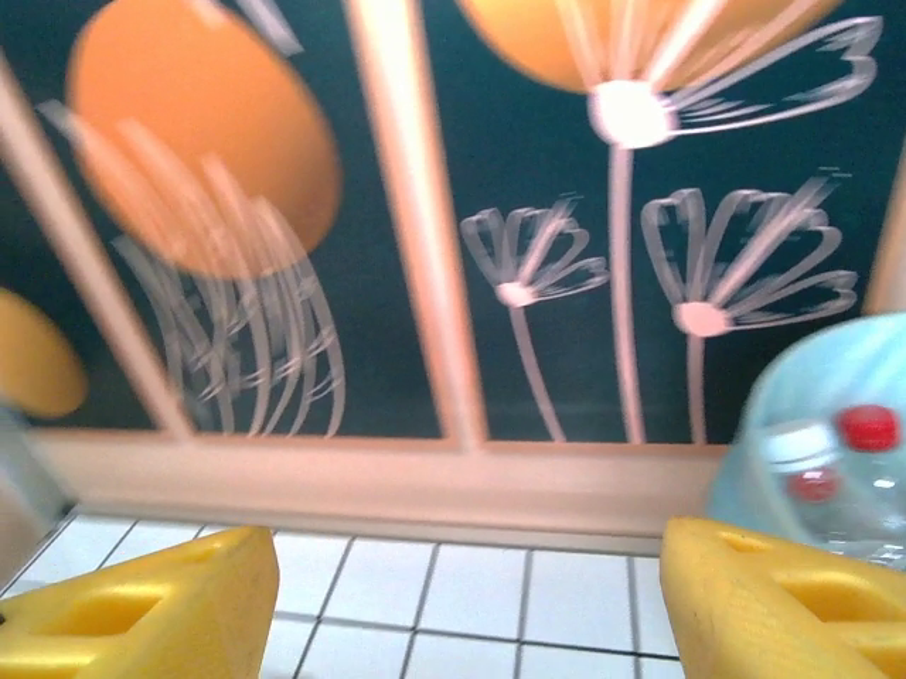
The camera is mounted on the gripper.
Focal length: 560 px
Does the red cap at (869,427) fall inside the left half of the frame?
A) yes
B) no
B
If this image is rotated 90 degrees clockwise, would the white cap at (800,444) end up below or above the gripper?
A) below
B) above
A
